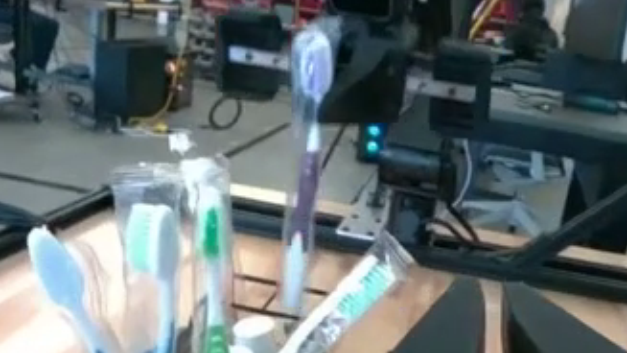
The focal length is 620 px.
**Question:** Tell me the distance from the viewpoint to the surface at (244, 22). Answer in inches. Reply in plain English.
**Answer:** Along the camera's viewing axis, the surface at (244, 22) is 17.2 inches out.

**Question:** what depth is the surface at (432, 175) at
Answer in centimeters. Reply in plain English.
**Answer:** The estimated depth of the surface at (432, 175) from the camera is 69.4 centimeters.

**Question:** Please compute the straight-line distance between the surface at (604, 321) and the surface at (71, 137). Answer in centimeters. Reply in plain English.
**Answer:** Straight-line distance, the surface at (604, 321) to the surface at (71, 137): 387.7 centimeters.

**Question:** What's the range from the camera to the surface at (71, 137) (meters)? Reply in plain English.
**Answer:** The camera sees the surface at (71, 137) at a depth of 4.070 meters.

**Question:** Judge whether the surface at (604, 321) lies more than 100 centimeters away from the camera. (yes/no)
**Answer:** no

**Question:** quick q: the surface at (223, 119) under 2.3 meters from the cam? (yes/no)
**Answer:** no

